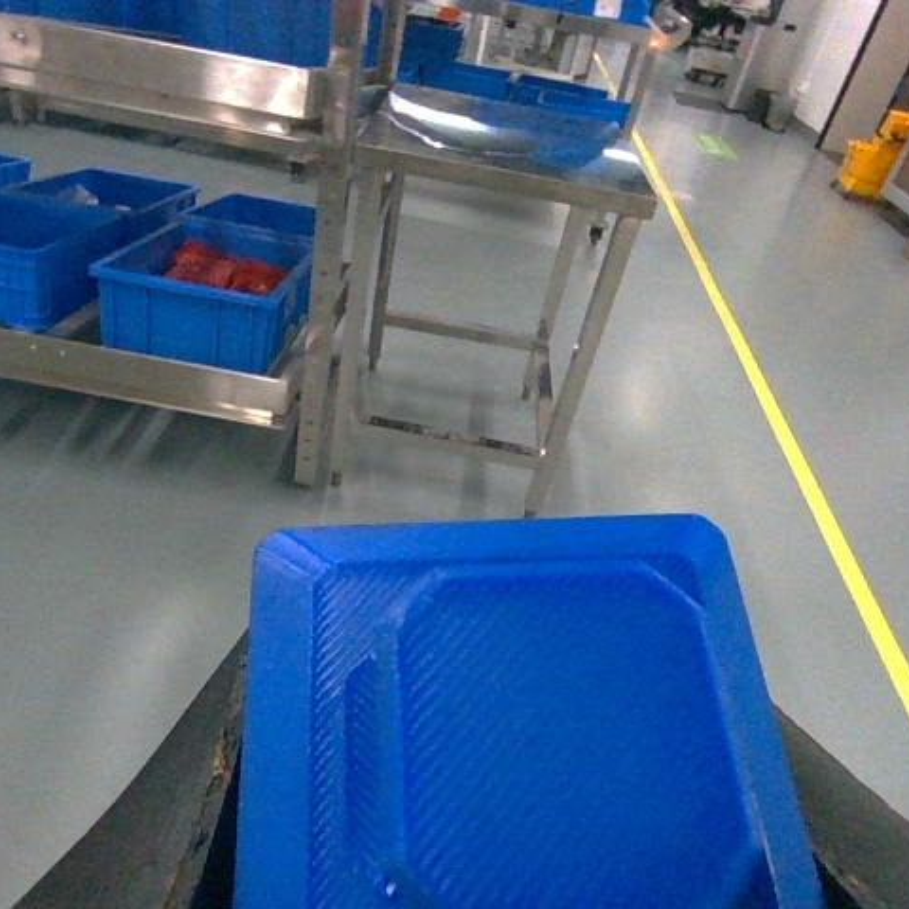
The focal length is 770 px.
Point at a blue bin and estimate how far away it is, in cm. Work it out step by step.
Position in the image: (504, 714)
Edges: (247, 712), (773, 712)
Span in the image = 773 - 247 = 526 px
True span: about 4.7 cm
Depth = focal length * true span / span in the image = 770 * 4.7 / 526 = 6.9 cm
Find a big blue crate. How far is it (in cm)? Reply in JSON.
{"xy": [2, 260], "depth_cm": 144.7}
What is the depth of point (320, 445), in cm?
173.0
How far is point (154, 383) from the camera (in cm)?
148.7
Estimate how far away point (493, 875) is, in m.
0.062
